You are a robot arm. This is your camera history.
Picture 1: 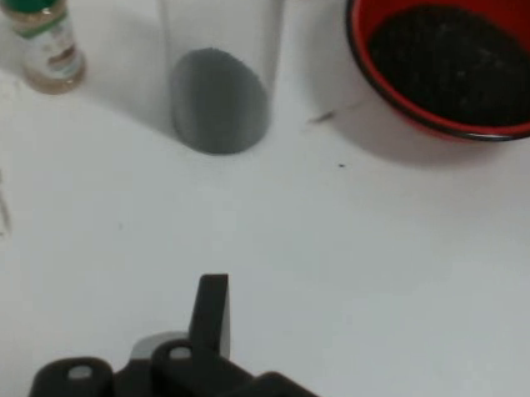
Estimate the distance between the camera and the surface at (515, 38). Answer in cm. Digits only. 49.9
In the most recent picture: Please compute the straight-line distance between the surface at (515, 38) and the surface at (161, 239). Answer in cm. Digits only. 26.6
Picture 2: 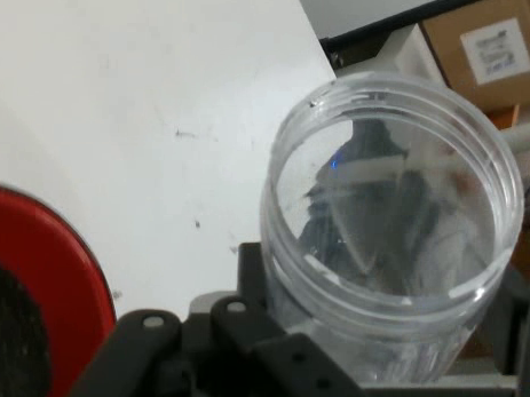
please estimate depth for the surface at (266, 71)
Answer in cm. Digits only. 64.2
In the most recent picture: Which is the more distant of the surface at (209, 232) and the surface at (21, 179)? surface at (209, 232)
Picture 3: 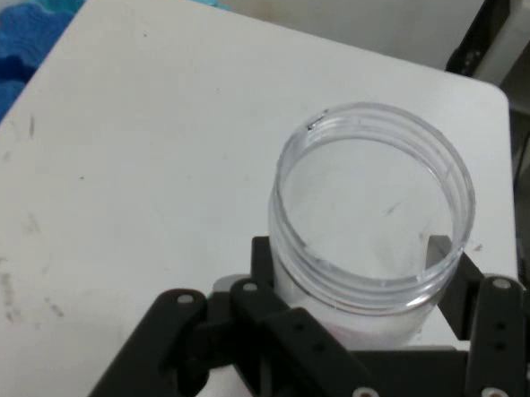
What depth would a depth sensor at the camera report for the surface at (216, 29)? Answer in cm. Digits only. 74.7
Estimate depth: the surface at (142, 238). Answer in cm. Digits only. 55.5
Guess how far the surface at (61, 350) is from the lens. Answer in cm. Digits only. 48.3
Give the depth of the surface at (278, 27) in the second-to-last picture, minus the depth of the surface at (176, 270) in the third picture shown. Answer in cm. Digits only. 13.1
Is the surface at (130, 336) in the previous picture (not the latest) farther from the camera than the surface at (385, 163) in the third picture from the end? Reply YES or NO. NO.
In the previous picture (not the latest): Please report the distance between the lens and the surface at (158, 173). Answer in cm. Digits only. 50.1
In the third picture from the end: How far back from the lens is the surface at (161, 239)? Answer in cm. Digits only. 44.5
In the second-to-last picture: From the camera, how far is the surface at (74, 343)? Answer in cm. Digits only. 36.7
